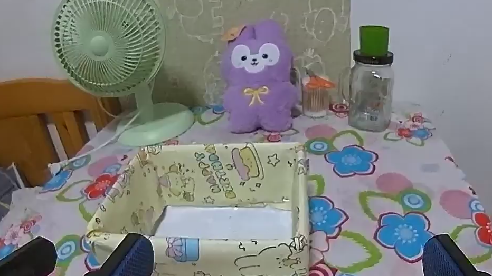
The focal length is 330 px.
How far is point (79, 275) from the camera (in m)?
0.31
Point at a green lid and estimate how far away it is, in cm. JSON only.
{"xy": [374, 41], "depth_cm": 51.7}
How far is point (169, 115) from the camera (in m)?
0.64
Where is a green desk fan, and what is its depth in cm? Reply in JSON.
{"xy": [111, 52], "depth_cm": 45.3}
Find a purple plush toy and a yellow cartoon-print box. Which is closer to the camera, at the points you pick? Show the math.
Purple plush toy: pixel (257, 79), depth ≈ 57.8 cm
Yellow cartoon-print box: pixel (206, 268), depth ≈ 24.5 cm
Comparison: 24.5 < 57.8
Closer: yellow cartoon-print box
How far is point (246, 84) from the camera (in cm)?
58.0
